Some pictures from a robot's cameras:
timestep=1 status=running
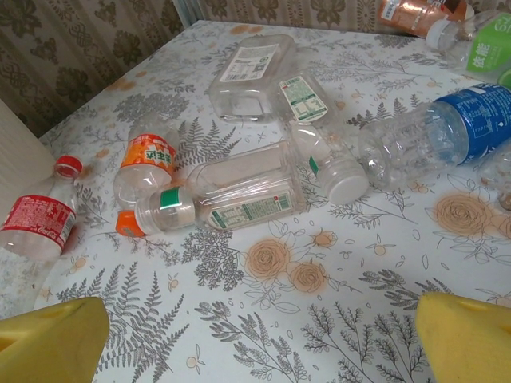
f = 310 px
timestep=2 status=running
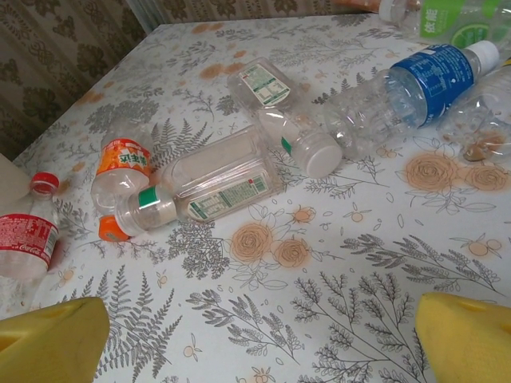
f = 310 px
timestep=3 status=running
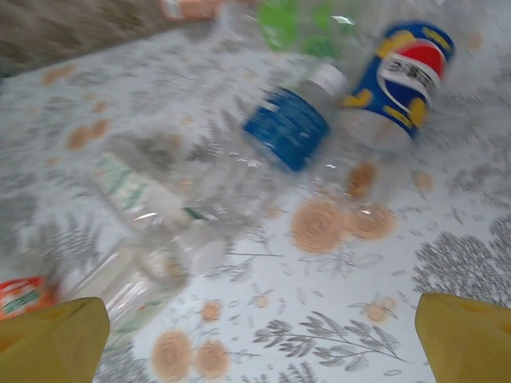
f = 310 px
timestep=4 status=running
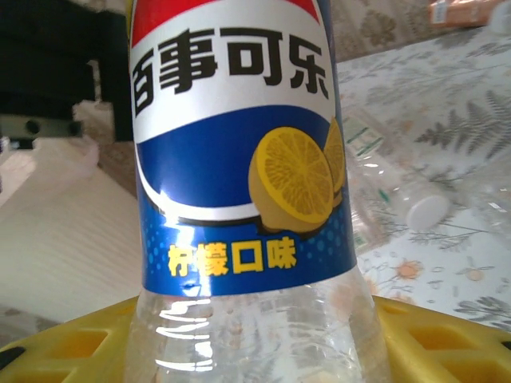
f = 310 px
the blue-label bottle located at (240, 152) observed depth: 63 mm.
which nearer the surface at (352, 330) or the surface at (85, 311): The surface at (352, 330).
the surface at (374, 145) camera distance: 303 mm.
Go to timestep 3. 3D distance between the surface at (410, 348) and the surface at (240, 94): 279 mm.
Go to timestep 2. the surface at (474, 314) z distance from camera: 74 mm.
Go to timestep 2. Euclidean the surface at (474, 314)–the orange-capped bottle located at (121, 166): 340 mm.
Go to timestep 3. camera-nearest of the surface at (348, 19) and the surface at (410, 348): The surface at (410, 348).
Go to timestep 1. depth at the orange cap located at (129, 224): 317 mm.
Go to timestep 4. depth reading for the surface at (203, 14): 65 mm.
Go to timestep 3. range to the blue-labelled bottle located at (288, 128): 233 mm.
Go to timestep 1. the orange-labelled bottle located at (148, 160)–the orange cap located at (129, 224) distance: 74 mm.
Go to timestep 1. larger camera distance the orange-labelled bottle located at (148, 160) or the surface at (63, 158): The surface at (63, 158).
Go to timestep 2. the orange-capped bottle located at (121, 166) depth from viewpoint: 341 mm.
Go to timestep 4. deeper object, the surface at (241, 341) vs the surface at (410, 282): The surface at (410, 282).
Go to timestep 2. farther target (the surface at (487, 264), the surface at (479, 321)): The surface at (487, 264).
